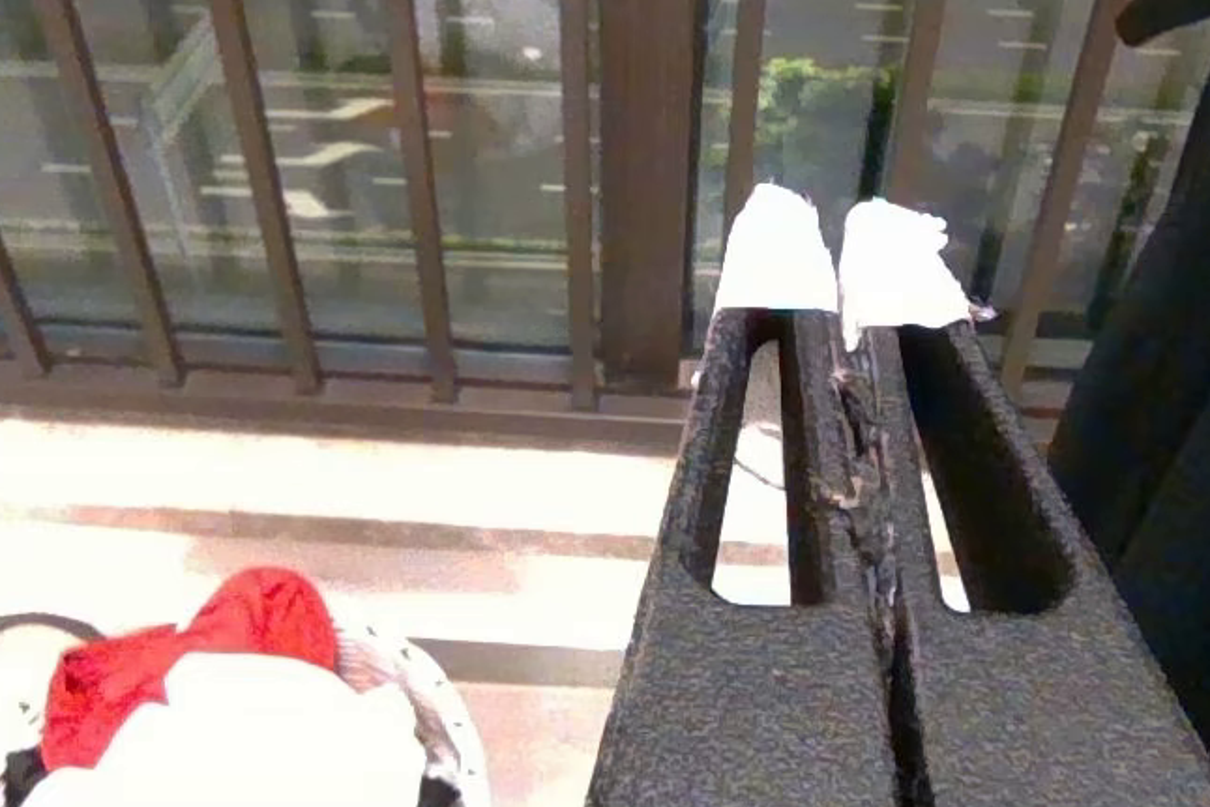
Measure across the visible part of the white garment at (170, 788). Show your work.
True size ~ 24.0 cm
Edges: (36, 788), (416, 788)
Apparent size = 416 - 36 = 380 px
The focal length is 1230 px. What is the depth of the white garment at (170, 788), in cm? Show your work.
Depth = focal length * true size / apparent size = 1230 * 24.0 / 380 = 77.7 cm
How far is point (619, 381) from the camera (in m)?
1.145
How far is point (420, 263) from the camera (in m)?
1.050
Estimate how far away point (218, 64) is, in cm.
93.2
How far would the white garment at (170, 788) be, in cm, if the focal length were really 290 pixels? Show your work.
Depth = focal length * true size / apparent size = 290 * 24.0 / 380 = 18.3 cm
